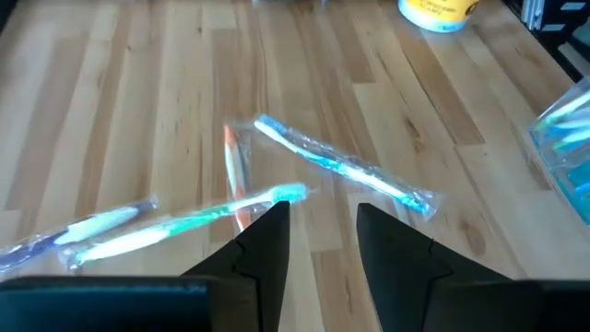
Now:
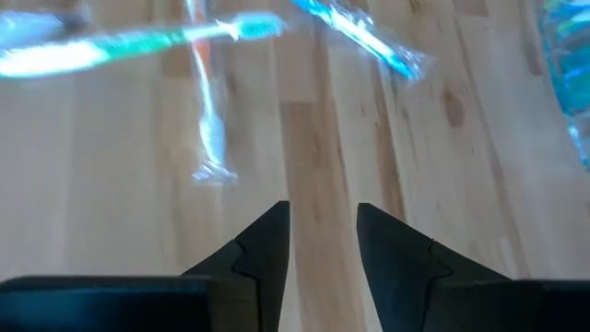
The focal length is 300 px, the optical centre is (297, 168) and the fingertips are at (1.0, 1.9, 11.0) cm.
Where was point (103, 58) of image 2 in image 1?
[166, 235]
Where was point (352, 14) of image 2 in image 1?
[366, 169]
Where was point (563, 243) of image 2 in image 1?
out of view
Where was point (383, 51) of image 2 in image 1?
[396, 194]
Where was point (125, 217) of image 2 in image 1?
out of view
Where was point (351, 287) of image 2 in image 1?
out of view
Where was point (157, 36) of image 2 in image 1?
[207, 212]
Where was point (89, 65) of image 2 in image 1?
[155, 242]
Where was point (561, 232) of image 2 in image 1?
out of view
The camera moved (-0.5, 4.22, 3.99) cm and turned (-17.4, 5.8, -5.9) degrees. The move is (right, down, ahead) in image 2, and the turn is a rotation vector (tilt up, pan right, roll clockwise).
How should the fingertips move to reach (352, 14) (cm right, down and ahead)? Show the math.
Same point in image 1: (366, 169)
Lens distortion: small
Corrected for the turn = (366, 169) rotated by (17.4, -5.8, 5.9) degrees = (341, 82)
Shift in y = 82 − 14 = 68 px
Pixels from centre = 82 − 168 = -86 px
Depth = (focal length × move down − pixels from centre × move ahead) ÷ shift = (300 × 4.22 − (-86) × 3.99) ÷ 68 = (1266 − (-343.14)) ÷ 68 = 1609.14 ÷ 68 = 23.7 cm
Right of the camera = (x − centre x) × depth ÷ focal length = (352 − 297) × 23.7 ÷ 300 = 4.3 cm
Down from the camera = (y − centre y) × depth ÷ focal length = (14 − 168) × 23.7 ÷ 300 = -12.2 cm
From the fingertips = (right, down, depth) − fingertips = (4.3, -12.2, 23.7) − (1.0, 1.9, 11.0) = (3.3, -14.1, 12.7) cm
Between the fingers? no
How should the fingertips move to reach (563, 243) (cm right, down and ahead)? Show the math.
Same point in image 1: out of view, so can't triangulate
Estimated depth ≈ 24.9 cm
Right of the camera ≈ 22.5 cm
Down from the camera ≈ 6.4 cm
From the fingertips = (right, down, depth) − fingertips = (22.5, 6.4, 24.9) − (1.0, 1.9, 11.0) = (21.5, 4.5, 13.9) cm
Between the fingers? no
